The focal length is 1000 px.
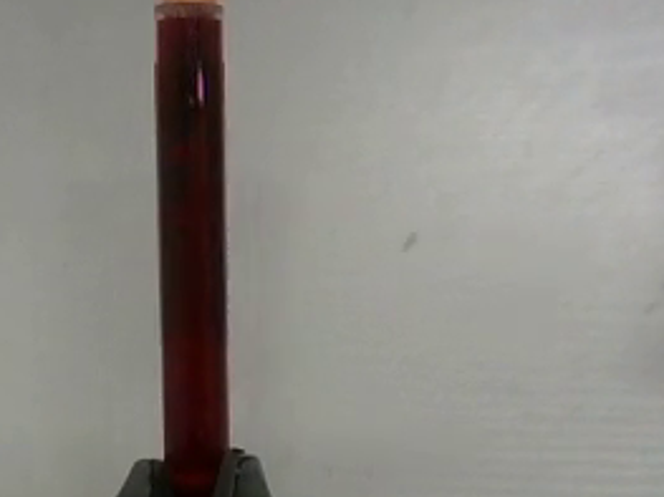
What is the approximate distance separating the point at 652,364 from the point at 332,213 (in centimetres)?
8.0

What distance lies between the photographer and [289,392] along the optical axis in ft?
0.77

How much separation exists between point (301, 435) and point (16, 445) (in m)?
0.07

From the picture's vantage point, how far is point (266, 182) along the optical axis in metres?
0.24

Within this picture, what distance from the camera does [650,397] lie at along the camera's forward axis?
0.23 meters

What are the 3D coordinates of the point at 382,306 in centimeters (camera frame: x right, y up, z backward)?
(1.1, -1.4, -23.5)

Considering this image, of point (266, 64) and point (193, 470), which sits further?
point (266, 64)

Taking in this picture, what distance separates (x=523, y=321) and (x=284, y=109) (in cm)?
7.4

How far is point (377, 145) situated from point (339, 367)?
0.05 meters

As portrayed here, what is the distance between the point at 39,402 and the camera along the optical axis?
0.24 m

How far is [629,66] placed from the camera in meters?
0.23

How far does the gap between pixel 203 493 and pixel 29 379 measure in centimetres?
12.7

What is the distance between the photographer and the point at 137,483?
12.6cm

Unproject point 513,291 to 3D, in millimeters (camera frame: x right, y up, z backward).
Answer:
(41, -10, -233)

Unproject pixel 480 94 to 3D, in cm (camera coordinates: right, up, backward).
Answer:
(3.3, 3.5, -23.6)

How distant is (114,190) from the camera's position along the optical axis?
0.792 ft

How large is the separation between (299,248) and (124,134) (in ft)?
0.17

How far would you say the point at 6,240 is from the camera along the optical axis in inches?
9.55

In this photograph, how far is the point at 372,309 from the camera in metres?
0.23

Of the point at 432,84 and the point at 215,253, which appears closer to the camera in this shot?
the point at 215,253
